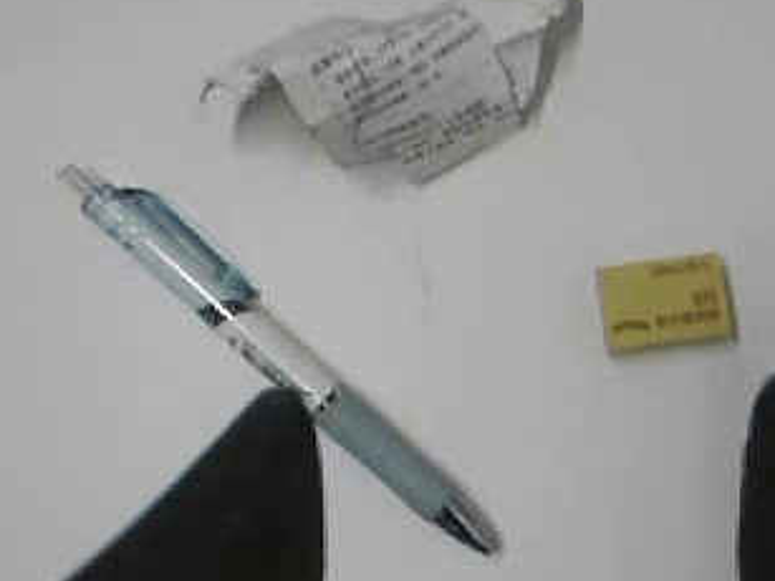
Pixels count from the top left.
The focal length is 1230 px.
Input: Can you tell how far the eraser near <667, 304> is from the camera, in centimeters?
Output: About 30.8 centimeters.
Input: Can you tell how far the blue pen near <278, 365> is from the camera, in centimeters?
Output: About 31.0 centimeters.
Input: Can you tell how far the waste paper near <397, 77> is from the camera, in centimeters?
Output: About 29.6 centimeters.
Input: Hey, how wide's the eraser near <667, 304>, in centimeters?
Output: About 3.2 centimeters.
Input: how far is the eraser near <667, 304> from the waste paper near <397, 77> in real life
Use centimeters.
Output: About 8.7 centimeters.
